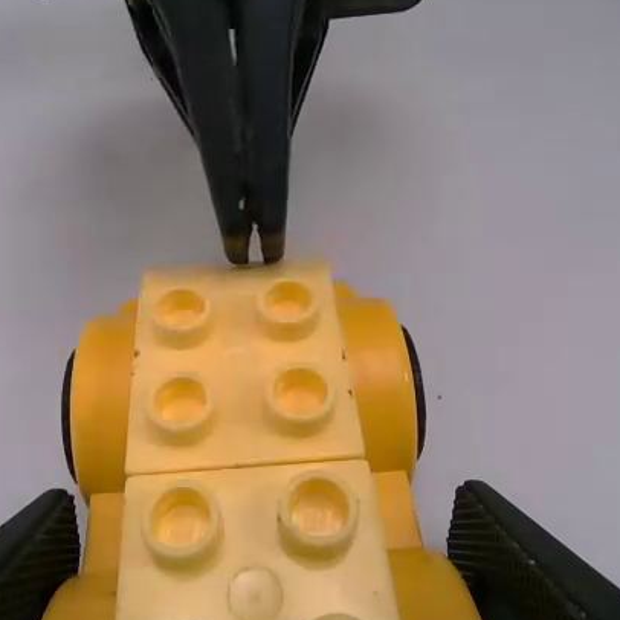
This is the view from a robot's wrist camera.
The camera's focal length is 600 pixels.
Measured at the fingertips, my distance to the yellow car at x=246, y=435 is 2.2 cm.
